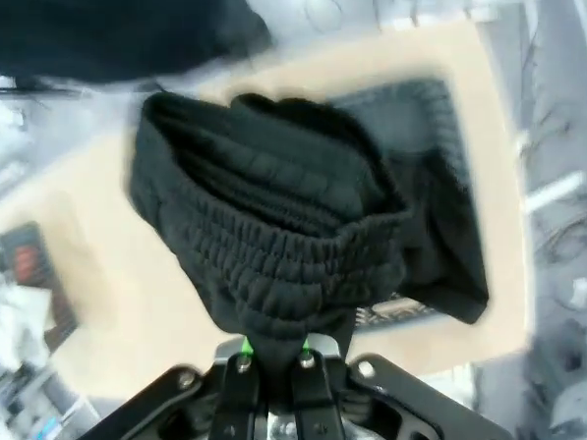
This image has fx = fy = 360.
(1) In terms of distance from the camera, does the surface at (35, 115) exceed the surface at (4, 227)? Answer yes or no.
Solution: Yes.
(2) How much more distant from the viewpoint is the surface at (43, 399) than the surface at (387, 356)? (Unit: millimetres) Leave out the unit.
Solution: 1788
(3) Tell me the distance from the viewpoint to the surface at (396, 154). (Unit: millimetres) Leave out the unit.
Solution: 477
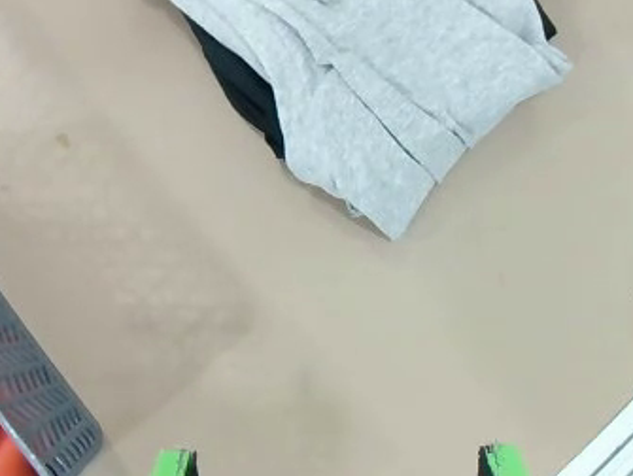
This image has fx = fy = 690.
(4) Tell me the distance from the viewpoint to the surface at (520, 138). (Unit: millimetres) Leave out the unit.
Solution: 456
